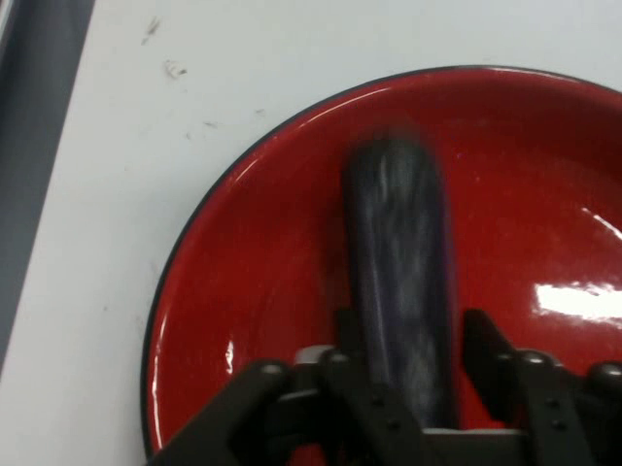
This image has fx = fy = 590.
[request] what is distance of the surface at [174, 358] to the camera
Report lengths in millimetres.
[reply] Roughly 228 mm.
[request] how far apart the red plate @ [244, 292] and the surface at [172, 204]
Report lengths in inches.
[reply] approx 2.5 in
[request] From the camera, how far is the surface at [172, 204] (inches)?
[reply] Estimated at 11.3 in.
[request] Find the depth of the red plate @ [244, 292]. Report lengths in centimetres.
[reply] I'd say 25.4 cm.
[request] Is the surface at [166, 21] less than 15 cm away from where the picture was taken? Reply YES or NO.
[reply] NO.
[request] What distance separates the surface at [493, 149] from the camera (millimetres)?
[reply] The surface at [493, 149] sits about 266 mm away.
